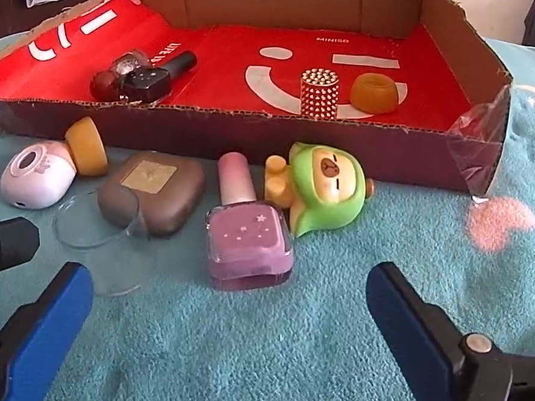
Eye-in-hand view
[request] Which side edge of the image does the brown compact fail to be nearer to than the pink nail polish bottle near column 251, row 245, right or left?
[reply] Right.
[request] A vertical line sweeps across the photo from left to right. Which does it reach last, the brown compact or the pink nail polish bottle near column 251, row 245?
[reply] The pink nail polish bottle.
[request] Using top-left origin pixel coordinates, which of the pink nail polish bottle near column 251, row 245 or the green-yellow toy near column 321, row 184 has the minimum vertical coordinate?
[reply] The green-yellow toy.
